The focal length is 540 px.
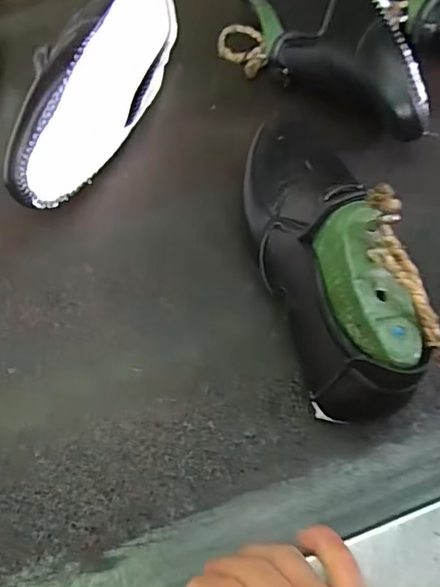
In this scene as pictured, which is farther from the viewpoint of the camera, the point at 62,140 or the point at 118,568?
the point at 62,140

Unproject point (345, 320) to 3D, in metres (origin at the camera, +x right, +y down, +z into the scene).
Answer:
(0.079, 0.017, 0.343)

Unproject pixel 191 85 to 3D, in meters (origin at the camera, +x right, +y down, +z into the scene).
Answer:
(-0.030, -0.213, 0.577)

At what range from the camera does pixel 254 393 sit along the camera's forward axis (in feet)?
1.27

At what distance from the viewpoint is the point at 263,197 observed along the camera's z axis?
430mm

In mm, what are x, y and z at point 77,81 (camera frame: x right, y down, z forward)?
(-119, -175, 461)

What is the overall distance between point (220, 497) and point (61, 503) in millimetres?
108

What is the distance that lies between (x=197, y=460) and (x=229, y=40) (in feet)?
1.51

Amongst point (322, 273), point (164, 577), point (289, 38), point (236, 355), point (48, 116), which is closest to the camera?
point (164, 577)

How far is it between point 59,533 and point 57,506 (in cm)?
1.8

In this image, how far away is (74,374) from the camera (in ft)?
1.31

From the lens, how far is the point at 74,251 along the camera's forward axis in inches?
18.22

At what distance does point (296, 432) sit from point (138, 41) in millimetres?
394

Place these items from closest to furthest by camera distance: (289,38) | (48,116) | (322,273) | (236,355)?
1. (322,273)
2. (236,355)
3. (48,116)
4. (289,38)

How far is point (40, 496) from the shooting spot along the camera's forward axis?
351 millimetres

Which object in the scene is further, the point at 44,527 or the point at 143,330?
the point at 143,330

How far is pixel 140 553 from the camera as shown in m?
0.33

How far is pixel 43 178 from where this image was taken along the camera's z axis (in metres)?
0.45

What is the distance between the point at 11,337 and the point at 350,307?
26.2 cm

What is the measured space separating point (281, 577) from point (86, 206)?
0.35 metres

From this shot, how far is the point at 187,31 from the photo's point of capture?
616 mm

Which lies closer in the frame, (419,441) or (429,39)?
(419,441)

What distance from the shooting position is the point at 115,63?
1.642 feet
